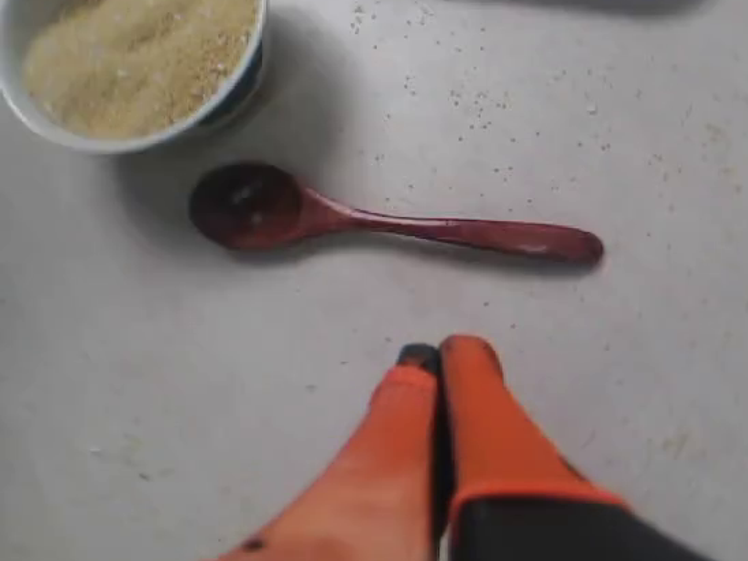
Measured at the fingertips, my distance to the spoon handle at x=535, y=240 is 16.1 cm.
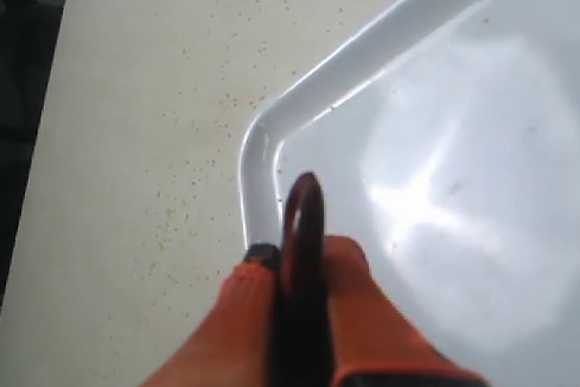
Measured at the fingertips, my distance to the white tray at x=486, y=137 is 9.3 cm.
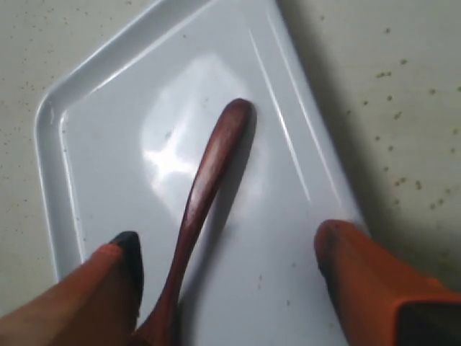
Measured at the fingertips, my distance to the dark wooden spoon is 8.2 cm.
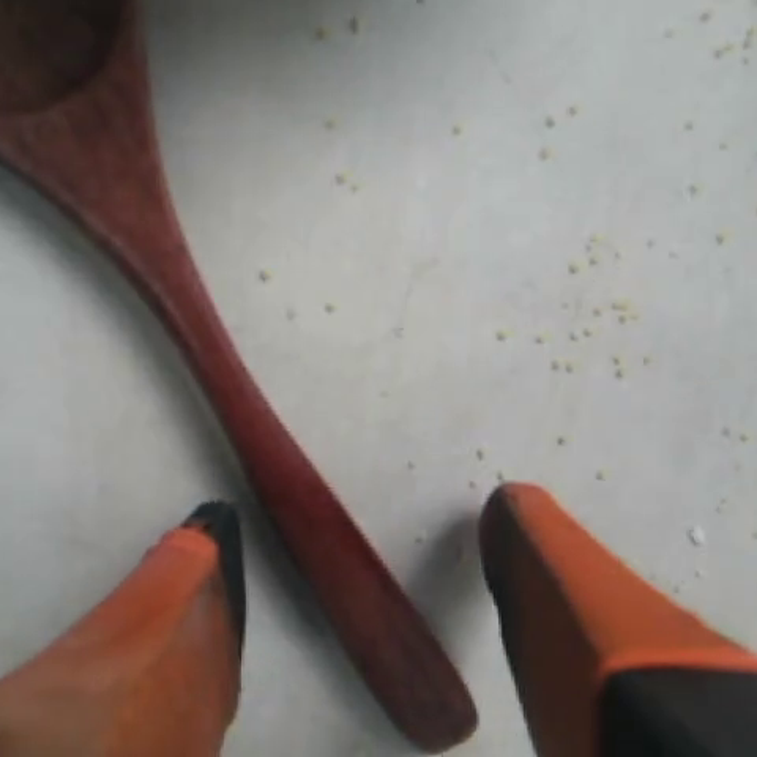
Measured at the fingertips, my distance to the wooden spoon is 8.5 cm.
